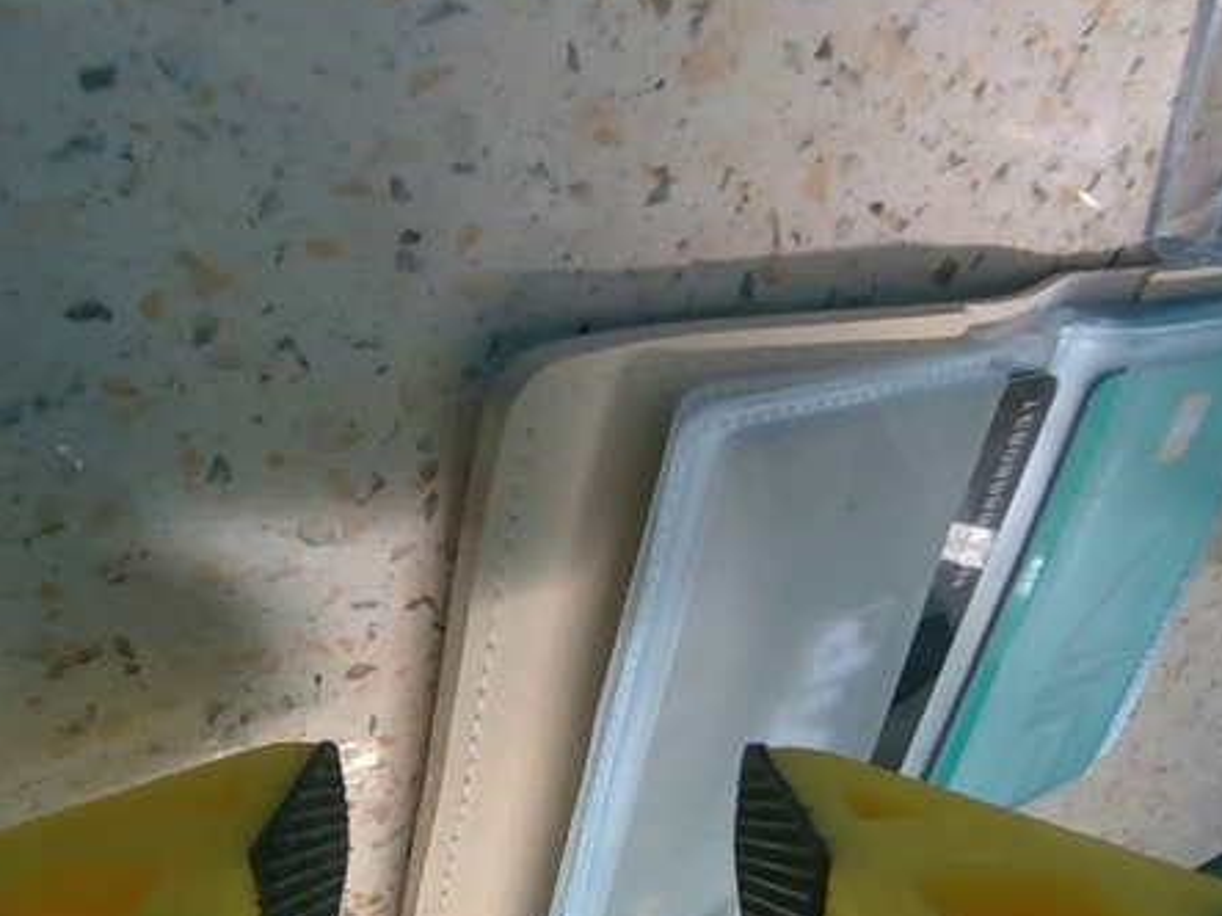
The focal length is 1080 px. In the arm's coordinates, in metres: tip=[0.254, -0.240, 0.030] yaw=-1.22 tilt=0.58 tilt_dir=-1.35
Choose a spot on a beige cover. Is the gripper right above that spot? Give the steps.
Beige cover: pixel (572, 431)
Where the gripper would land: (447, 677)
Error right in the picture ≈ 0.014 m
Error up in the picture ≈ 0.024 m
Picture right, in the arm's axes = (cos(yaw), sin(yaw)) = (cos(-1.22), sin(-1.22)) = (0.344, -0.939)
Picture up, in the arm's axes = (-sin(yaw), cos(yaw)) = (0.939, 0.344)
Move = error right × picture right + error up × picture up = 0.014 × (0.344, -0.939) + 0.024 × (0.939, 0.344) = (0.027, -0.005) m
Target = tip + move = (0.254, -0.240) + (0.027, -0.005) = (0.281, -0.245) m
Length of the move = √(0.027² + (-0.005)²) = 0.027 m
Lined up (within 0.02 m)? 0.027 ≥ 0.02, so no
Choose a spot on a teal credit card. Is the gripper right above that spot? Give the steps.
Teal credit card: pixel (1168, 434)
Where the gripper would land: (447, 677)
Error right in the picture ≈ 0.107 m
Error up in the picture ≈ -0.004 m
Picture right, in the arm's axes = (cos(yaw), sin(yaw)) = (cos(-1.22), sin(-1.22)) = (0.344, -0.939)
Picture up, in the arm's axes = (-sin(yaw), cos(yaw)) = (0.939, 0.344)
Move = error right × picture right + error up × picture up = 0.107 × (0.344, -0.939) + (-0.004) × (0.939, 0.344) = (0.033, -0.102) m
Target = tip + move = (0.254, -0.240) + (0.033, -0.102) = (0.287, -0.342) m
Length of the move = √(0.033² + (-0.102)²) = 0.107 m
Lined up (within 0.02 m)? 0.107 ≥ 0.02, so no
